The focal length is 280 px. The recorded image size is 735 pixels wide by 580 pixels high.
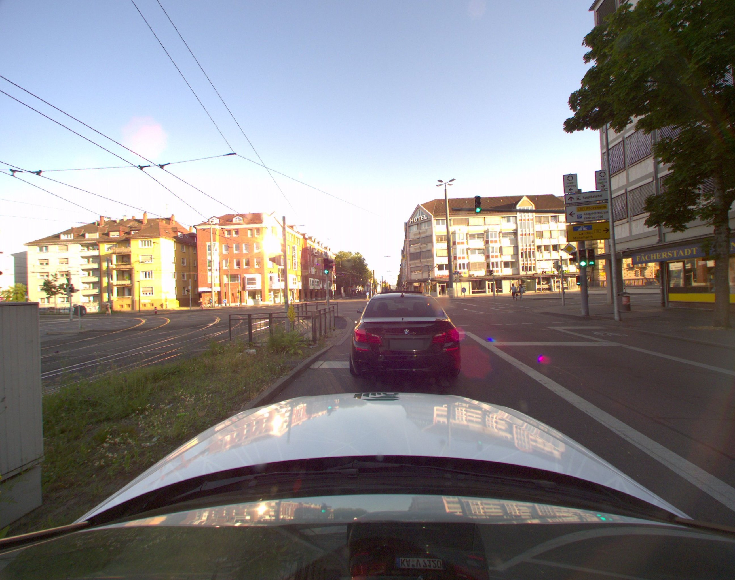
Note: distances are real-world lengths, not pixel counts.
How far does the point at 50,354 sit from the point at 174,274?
71739 millimetres

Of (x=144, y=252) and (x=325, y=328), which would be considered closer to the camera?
(x=325, y=328)

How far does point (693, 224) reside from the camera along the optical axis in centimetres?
1272

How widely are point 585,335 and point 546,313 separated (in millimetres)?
7021

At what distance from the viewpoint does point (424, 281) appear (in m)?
58.7

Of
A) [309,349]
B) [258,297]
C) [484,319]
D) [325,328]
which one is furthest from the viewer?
[258,297]

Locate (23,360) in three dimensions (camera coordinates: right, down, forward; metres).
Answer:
(-2.27, 0.46, 1.79)

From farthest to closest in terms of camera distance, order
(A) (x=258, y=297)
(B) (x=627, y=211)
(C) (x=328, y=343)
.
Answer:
1. (A) (x=258, y=297)
2. (B) (x=627, y=211)
3. (C) (x=328, y=343)

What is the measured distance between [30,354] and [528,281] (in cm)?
6566

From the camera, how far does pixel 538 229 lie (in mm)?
55850

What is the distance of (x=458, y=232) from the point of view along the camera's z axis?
2201 inches

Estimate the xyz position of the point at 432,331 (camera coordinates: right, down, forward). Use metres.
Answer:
(0.86, 0.61, 3.92)

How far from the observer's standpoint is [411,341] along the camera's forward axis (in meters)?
3.92

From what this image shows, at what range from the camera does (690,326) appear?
8.66 metres

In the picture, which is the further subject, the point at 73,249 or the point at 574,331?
the point at 73,249

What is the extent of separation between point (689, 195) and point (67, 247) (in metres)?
92.0

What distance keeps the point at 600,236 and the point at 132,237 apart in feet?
243

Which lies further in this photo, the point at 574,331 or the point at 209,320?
the point at 209,320

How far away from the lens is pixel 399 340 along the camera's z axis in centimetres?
387

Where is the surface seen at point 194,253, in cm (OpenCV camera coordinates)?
(-4332, -834, 6683)

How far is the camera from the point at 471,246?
56.1m

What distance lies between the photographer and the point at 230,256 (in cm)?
5782

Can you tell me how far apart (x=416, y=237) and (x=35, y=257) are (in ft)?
270
